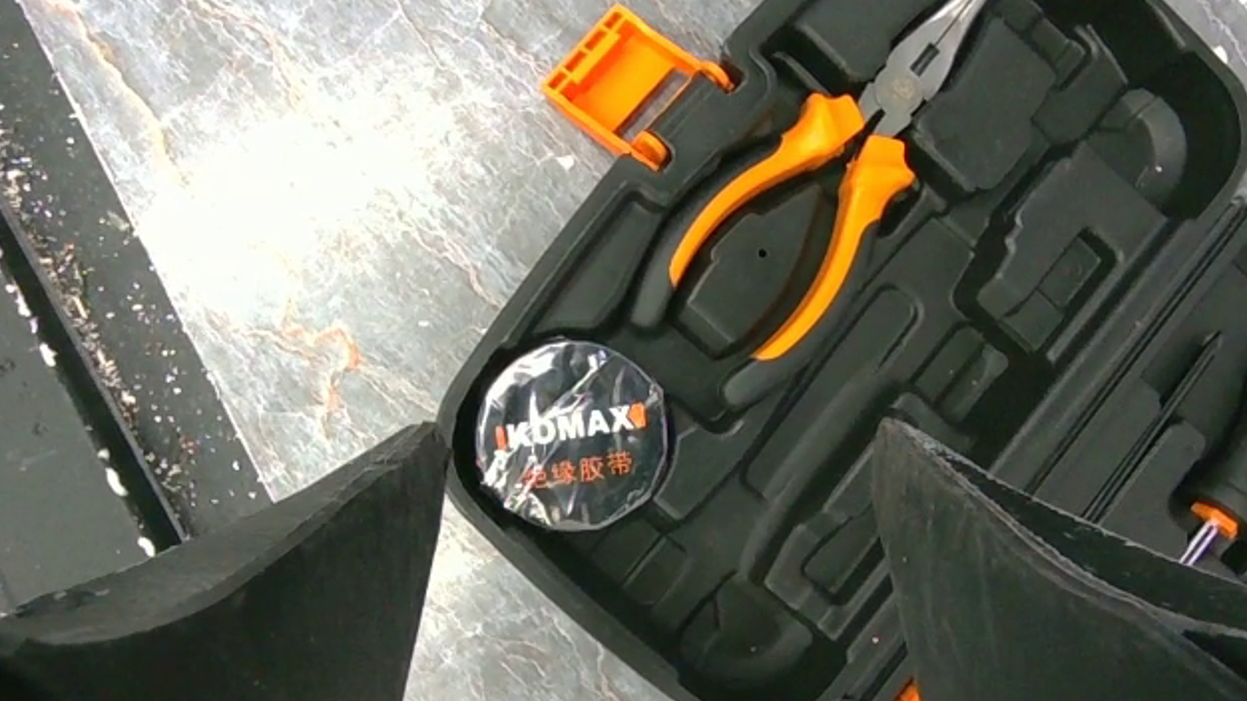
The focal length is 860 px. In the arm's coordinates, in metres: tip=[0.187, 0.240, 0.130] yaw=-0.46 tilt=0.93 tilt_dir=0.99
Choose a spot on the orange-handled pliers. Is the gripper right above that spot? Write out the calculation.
Orange-handled pliers: at (835, 118)
Going straight down, the gripper lands at: (613, 415)
Offset right in the picture ≈ 0.067 m
Offset up in the picture ≈ 0.087 m
Picture right, in the arm's axes = (cos(yaw), sin(yaw)) = (cos(-0.46), sin(-0.46)) = (0.896, -0.444)
Picture up, in the arm's axes = (-sin(yaw), cos(yaw)) = (0.444, 0.896)
Move = offset right × picture right + offset up × picture up = 0.067 × (0.896, -0.444) + 0.087 × (0.444, 0.896) = (0.099, 0.048) m
Goal = tip + move = (0.187, 0.240) + (0.099, 0.048) = (0.286, 0.288) m
Length of the move = √(0.099² + 0.048²) = 0.110 m
Lined up (within 0.02 m)? 0.110 ≥ 0.02, so no
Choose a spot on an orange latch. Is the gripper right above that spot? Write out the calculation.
Orange latch: at (624, 68)
Going straight down, the gripper lands at: (613, 415)
Offset right in the picture ≈ 0.006 m
Offset up in the picture ≈ 0.106 m
Picture right, in the arm's axes = (cos(yaw), sin(yaw)) = (cos(-0.46), sin(-0.46)) = (0.896, -0.444)
Picture up, in the arm's axes = (-sin(yaw), cos(yaw)) = (0.444, 0.896)
Move = offset right × picture right + offset up × picture up = 0.006 × (0.896, -0.444) + 0.106 × (0.444, 0.896) = (0.052, 0.092) m
Goal = tip + move = (0.187, 0.240) + (0.052, 0.092) = (0.239, 0.332) m
Length of the move = √(0.052² + 0.092²) = 0.106 m
Lined up (within 0.02 m)? 0.106 ≥ 0.02, so no
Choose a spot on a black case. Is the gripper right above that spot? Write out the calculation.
Black case: at (1076, 299)
Going straight down, the gripper lands at: (613, 415)
Offset right in the picture ≈ 0.146 m
Offset up in the picture ≈ 0.033 m
Picture right, in the arm's axes = (cos(yaw), sin(yaw)) = (cos(-0.46), sin(-0.46)) = (0.896, -0.444)
Picture up, in the arm's axes = (-sin(yaw), cos(yaw)) = (0.444, 0.896)
Move = offset right × picture right + offset up × picture up = 0.146 × (0.896, -0.444) + 0.033 × (0.444, 0.896) = (0.145, -0.035) m
Goal = tip + move = (0.187, 0.240) + (0.145, -0.035) = (0.332, 0.205) m
Length of the move = √(0.145² + (-0.035)²) = 0.149 m
Lined up (within 0.02 m)? 0.149 ≥ 0.02, so no
